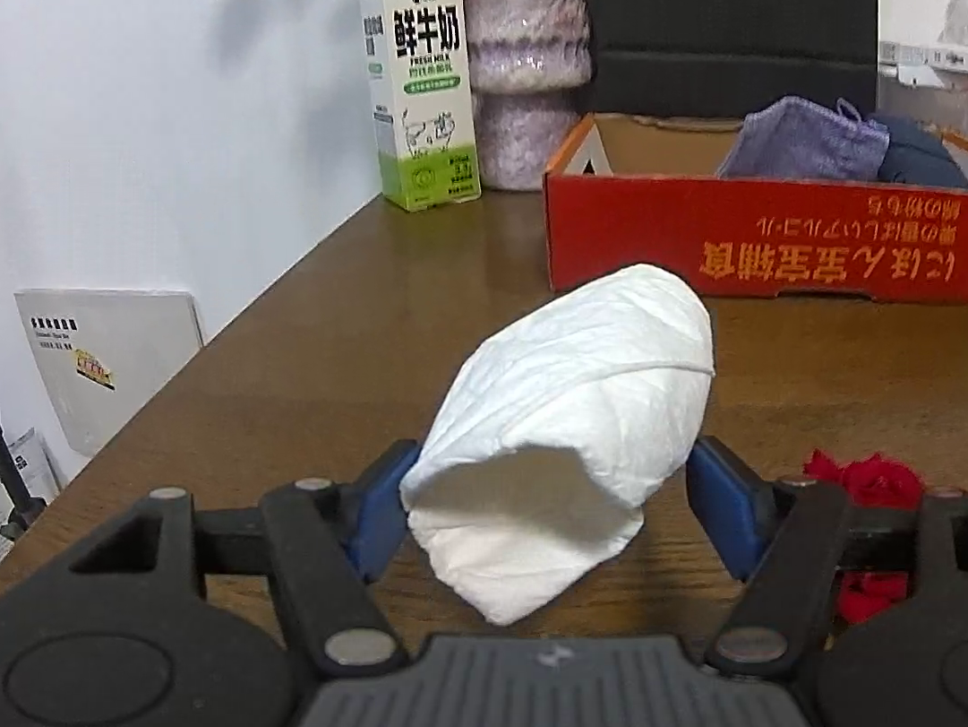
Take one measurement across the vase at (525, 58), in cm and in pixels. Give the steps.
True size ≈ 10.7 cm
Edge pixels: (469, 61), (590, 56)
Size in pixels = √((590 − 469)² + (61 − 56)²) = 121 px
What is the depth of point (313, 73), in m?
0.70
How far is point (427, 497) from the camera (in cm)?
12.5
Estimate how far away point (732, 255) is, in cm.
36.5
